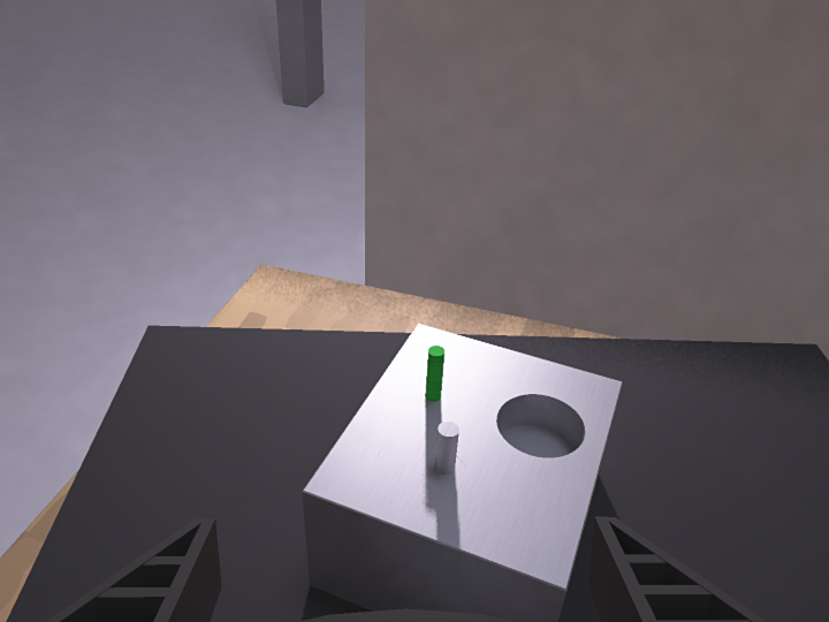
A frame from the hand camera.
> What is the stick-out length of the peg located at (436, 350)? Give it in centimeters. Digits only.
2.4
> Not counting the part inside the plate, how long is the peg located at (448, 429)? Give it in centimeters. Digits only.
2.0
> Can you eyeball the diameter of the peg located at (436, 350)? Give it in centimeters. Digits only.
0.7
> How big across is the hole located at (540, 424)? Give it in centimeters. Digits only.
3.5
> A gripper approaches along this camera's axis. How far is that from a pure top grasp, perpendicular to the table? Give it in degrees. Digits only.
54
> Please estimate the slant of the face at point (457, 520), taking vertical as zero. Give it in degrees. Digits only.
90
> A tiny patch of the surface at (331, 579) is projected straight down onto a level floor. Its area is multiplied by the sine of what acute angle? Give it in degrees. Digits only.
0
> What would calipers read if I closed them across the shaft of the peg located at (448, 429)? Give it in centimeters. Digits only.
0.7
